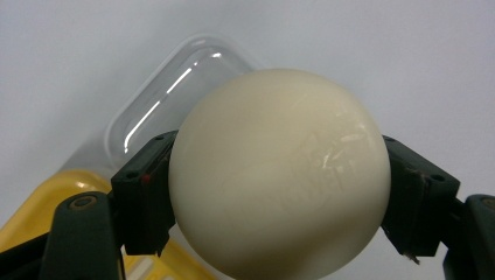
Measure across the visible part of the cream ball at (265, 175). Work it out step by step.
Physical size ≈ 6.5 cm
Opposite edges: (169, 175), (389, 175)
Apparent size = 389 − 169 = 220 px
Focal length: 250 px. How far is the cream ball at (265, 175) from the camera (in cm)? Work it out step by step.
Depth = focal length × physical size / apparent size = 250 × 6.5 / 220 = 7.4 cm
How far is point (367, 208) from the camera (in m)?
0.072
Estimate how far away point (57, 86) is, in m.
0.159
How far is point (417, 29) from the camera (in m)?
0.157
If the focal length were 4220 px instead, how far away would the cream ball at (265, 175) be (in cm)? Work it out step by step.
Depth = focal length × physical size / apparent size = 4220 × 6.5 / 220 = 124.7 cm
